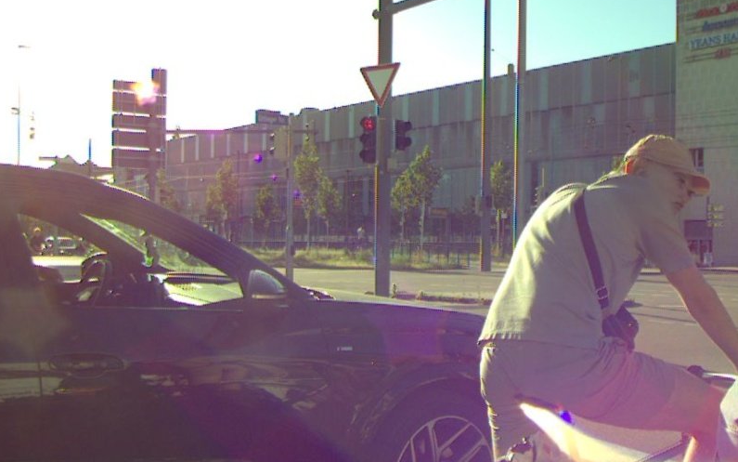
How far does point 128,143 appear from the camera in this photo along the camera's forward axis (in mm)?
32510

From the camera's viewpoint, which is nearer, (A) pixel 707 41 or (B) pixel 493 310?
(B) pixel 493 310

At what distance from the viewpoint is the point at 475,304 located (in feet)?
8.60

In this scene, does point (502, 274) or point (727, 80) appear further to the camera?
point (727, 80)

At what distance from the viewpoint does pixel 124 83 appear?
107ft

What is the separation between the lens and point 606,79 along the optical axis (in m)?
80.1

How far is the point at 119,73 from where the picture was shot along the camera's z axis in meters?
32.4

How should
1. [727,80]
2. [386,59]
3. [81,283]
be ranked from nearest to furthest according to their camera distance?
[81,283] → [386,59] → [727,80]

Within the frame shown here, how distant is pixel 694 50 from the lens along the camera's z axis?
240 ft

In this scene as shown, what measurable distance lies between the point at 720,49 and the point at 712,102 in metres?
3.97

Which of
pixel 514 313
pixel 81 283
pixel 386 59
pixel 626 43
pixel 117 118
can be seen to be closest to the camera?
pixel 514 313

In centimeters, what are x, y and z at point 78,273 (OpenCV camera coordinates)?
(-150, 21, 467)

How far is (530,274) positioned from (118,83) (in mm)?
31672

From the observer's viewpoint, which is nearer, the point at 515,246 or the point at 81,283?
the point at 515,246

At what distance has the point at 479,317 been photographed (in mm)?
2657

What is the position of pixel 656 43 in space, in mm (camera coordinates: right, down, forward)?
(23722, -14920, 76219)

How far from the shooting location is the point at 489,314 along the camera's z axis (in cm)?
257

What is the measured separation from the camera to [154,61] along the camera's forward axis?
33.1 m

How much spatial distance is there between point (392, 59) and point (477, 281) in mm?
13868

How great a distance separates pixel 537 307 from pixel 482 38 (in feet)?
130

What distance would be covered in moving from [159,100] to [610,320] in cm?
3180

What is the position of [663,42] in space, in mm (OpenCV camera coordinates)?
(24096, -14845, 75778)

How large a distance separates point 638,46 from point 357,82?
66613 mm
